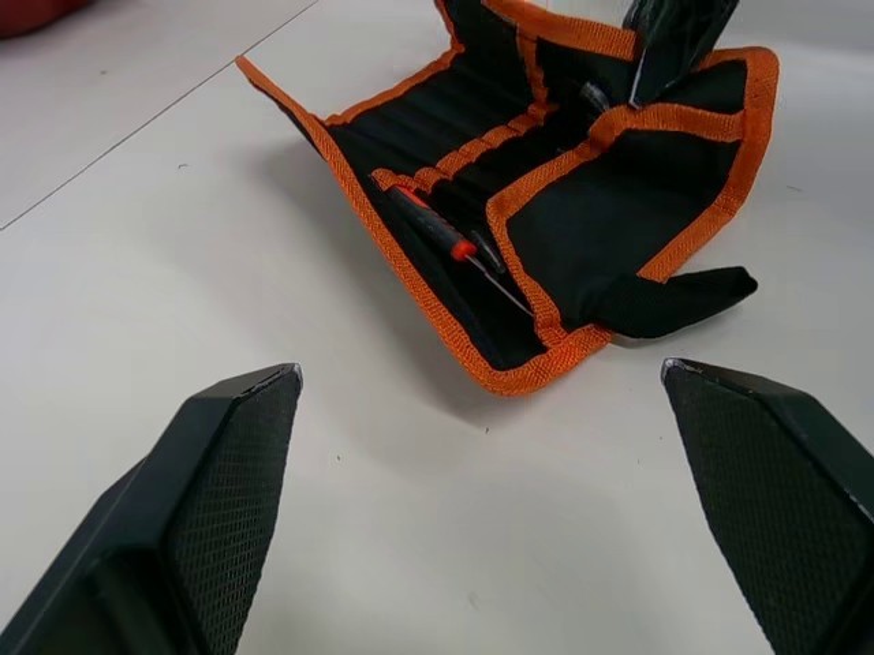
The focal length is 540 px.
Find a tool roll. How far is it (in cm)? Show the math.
Location: (574, 234)
Edges: (368, 230), (774, 108)
Size in the image = √((774 - 368)² + (230 - 108)²) = 424 px
Actual size ≈ 15.2 cm
Depth = focal length × actual size / size in the image = 540 × 15.2 / 424 = 19.4 cm
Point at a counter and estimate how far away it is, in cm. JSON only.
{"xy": [410, 545], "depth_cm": 14.8}
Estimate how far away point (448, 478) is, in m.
0.163
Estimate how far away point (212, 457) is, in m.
0.065
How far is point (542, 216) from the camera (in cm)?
21.0
